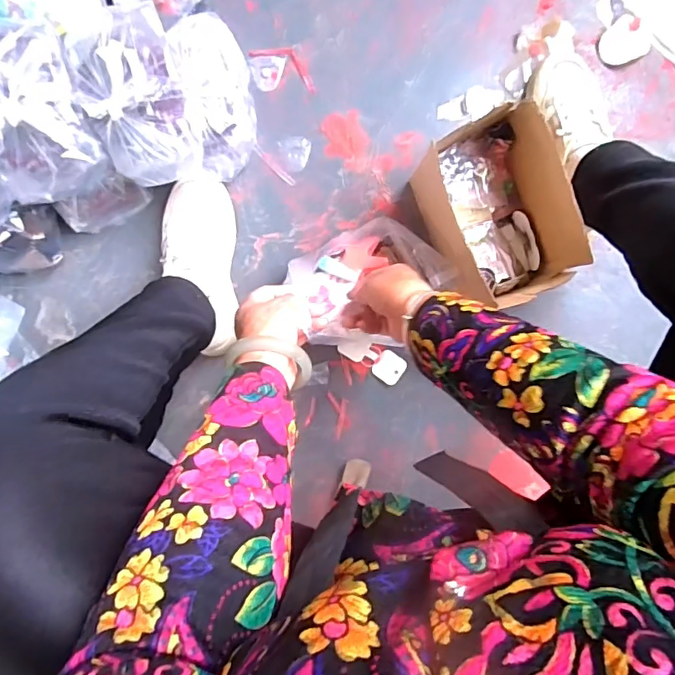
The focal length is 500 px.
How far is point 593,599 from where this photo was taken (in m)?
0.185

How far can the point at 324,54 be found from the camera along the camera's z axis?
0.676 m

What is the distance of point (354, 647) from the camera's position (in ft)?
0.674

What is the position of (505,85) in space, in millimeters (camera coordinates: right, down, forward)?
(233, -349, 672)

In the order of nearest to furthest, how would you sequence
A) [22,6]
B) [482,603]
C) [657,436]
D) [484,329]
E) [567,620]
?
[567,620] < [482,603] < [657,436] < [484,329] < [22,6]

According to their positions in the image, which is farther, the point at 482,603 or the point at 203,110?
the point at 203,110

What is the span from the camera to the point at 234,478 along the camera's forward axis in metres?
0.335

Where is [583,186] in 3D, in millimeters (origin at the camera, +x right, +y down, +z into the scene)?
(284, -176, 561)

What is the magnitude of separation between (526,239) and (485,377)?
33.1cm

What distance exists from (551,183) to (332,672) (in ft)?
1.631

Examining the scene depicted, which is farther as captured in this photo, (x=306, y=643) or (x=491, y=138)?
(x=491, y=138)

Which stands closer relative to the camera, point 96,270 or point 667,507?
point 667,507

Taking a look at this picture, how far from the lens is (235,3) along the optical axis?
2.161 ft

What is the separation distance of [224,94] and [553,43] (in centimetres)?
45.0

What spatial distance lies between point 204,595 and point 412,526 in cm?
14.1

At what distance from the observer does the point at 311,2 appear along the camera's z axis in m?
0.667

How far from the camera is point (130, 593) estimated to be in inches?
10.82

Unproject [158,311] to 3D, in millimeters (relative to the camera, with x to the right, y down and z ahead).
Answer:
(-186, -29, 529)

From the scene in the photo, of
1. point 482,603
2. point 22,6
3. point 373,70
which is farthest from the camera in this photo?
point 373,70

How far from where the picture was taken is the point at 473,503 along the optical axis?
1.057 ft

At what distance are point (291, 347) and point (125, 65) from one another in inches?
13.54

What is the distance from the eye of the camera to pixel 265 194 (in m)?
0.695

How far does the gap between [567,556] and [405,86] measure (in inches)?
25.10
